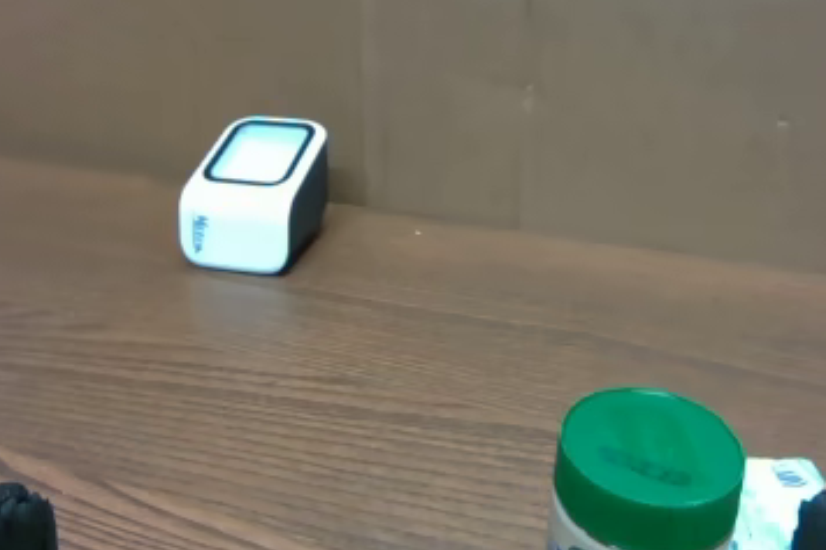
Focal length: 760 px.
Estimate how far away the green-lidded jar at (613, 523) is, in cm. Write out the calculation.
Actual size ≈ 5.9 cm
Opposite edges: (552, 513), (726, 542)
Size in the image = sqrt((726 - 552)^2 + (542 - 513)^2) = 176 px
Distance from the camera = focal length * actual size / size in the image = 760 * 5.9 / 176 = 25.5 cm
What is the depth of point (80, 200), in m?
0.712
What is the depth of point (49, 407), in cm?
42.0
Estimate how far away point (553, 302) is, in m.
0.532
